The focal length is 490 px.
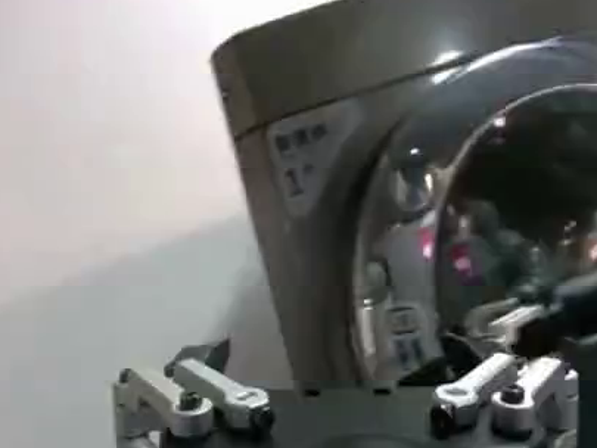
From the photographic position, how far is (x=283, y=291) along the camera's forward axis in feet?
1.921

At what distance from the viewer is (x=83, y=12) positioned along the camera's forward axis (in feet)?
4.793

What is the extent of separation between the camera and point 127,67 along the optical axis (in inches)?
56.01

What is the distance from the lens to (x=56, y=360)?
48.42 inches

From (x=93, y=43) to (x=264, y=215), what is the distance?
3.670 feet

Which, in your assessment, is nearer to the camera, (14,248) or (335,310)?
(335,310)

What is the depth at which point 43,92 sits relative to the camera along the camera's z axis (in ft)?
4.583

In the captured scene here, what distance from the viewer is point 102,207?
4.344 feet

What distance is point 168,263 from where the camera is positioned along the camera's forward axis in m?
1.294

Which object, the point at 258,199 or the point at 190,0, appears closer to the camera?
the point at 258,199

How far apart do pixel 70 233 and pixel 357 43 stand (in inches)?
39.32

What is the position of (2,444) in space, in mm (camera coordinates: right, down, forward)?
(-713, 531, 1183)

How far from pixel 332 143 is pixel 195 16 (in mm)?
1072

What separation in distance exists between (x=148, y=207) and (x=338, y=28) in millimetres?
866

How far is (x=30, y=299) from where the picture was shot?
1263 mm

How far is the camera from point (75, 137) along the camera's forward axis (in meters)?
1.367

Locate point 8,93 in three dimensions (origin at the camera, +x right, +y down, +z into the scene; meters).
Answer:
(-0.811, -0.365, 1.395)

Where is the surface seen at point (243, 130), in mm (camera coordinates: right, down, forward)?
(-70, -121, 635)

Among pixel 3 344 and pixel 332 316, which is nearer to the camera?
pixel 332 316

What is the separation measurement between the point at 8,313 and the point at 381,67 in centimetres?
114.2

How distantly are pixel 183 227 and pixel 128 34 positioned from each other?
1.993 feet
